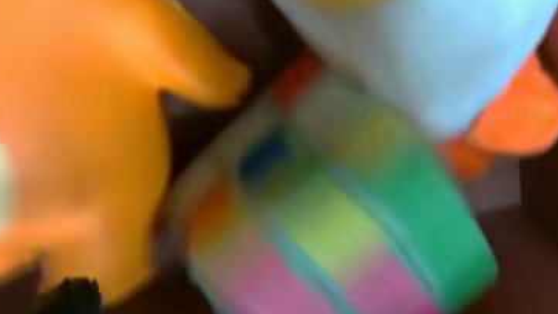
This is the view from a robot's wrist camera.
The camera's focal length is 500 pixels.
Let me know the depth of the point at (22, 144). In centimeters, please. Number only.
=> 11.3
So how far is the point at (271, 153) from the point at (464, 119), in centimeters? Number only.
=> 4.9
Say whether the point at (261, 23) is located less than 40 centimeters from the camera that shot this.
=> yes
